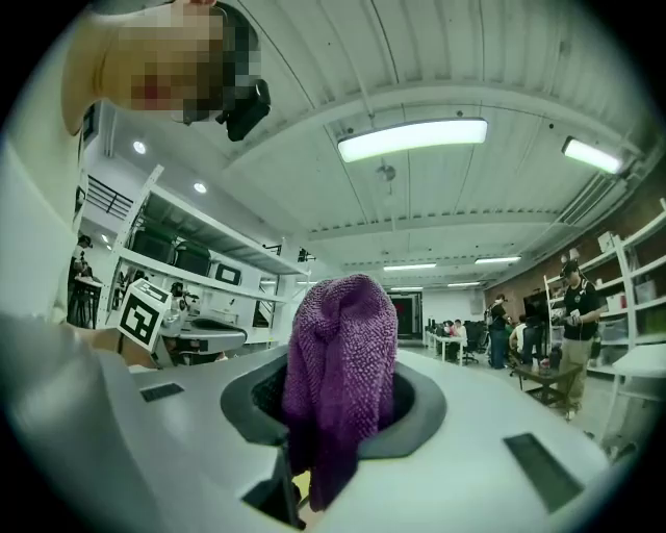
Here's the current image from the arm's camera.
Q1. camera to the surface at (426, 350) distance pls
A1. 5.12 m

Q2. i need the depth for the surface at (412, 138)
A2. 0.92 m

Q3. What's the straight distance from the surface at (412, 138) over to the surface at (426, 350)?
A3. 6.63 m

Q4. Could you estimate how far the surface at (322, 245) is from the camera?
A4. 3.66 m

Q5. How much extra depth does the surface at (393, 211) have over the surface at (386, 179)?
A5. 0.80 m

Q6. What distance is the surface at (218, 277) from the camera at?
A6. 1.14 m

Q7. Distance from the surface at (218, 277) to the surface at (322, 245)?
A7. 2.68 m

